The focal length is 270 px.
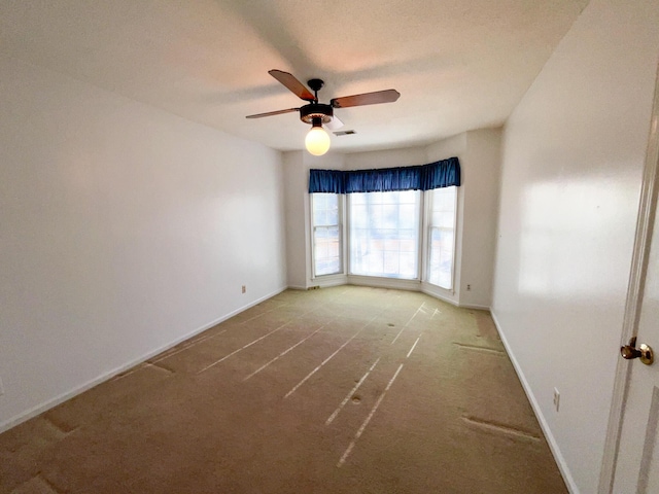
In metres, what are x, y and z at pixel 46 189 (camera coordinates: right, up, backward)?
(-2.05, 0.41, -1.96)

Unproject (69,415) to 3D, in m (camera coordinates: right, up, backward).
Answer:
(-1.87, -1.21, -1.94)

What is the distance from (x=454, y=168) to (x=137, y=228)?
3920 millimetres

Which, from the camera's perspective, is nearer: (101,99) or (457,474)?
(457,474)

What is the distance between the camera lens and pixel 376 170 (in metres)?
4.72

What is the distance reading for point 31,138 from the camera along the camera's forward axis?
6.16 ft

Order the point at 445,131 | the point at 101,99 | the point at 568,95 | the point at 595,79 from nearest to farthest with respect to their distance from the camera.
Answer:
the point at 595,79
the point at 568,95
the point at 101,99
the point at 445,131

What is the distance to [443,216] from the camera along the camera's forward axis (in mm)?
4285

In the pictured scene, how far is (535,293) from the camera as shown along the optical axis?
1.98 m

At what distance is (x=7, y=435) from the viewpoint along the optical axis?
1762mm

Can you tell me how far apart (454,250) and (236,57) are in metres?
3.58

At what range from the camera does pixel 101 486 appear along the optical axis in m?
1.43

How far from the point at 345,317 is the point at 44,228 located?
10.0 ft

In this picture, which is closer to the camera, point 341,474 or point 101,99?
point 341,474

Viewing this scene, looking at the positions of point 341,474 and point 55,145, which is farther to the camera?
point 55,145

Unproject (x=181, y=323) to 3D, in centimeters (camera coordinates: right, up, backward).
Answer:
(-166, -86, -304)

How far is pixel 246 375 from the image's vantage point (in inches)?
94.7

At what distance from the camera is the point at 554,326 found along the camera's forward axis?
165cm

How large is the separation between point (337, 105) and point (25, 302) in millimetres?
2632

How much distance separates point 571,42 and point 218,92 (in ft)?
8.16

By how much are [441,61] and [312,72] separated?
0.93 m

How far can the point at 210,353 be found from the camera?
278cm

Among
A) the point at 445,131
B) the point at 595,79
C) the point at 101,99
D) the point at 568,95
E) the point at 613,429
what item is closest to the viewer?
the point at 613,429
